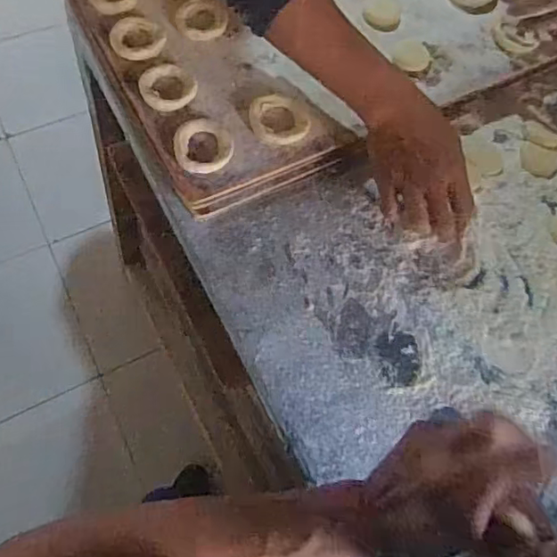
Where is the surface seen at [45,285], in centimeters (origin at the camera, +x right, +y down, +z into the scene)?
(-65.5, 1.4, 156.5)

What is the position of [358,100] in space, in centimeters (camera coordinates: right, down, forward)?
(8.2, -18.6, 58.0)

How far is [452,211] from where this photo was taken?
0.602 metres

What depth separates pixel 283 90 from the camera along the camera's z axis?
645mm

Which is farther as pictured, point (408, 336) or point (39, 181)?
point (39, 181)

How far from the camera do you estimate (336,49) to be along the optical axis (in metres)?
0.565

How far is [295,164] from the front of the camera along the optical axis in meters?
0.630

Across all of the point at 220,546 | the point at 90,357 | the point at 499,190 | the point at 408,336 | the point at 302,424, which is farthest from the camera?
the point at 90,357

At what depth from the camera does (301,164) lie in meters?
0.634

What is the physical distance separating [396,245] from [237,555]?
1.189 ft

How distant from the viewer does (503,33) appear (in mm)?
735

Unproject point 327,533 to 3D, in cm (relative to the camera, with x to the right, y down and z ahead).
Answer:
(3.0, 16.4, 40.0)

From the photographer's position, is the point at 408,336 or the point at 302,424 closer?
the point at 302,424

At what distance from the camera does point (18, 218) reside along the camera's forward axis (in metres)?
1.618

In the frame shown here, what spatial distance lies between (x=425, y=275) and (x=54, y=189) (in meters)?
1.365

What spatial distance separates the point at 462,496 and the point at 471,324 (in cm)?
26.9

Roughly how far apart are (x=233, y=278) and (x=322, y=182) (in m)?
0.162

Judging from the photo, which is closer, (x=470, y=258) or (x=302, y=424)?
(x=302, y=424)

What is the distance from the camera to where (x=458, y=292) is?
62.8 cm

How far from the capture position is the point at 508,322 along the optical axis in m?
0.619

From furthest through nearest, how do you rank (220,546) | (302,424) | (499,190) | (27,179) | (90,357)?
1. (27,179)
2. (90,357)
3. (499,190)
4. (302,424)
5. (220,546)

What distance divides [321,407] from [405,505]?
17.0 cm

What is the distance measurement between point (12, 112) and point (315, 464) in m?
1.660
